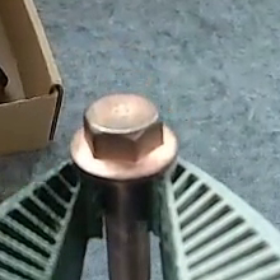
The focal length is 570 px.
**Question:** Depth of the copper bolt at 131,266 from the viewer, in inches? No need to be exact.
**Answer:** The depth is 5 in.

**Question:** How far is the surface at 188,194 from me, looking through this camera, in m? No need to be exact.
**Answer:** About 0.11 m.

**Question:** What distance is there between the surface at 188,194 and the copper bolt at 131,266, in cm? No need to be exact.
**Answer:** Straight line: 3 cm.

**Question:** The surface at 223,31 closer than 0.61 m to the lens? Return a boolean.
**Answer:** True

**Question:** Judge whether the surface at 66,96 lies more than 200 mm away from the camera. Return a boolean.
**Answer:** True

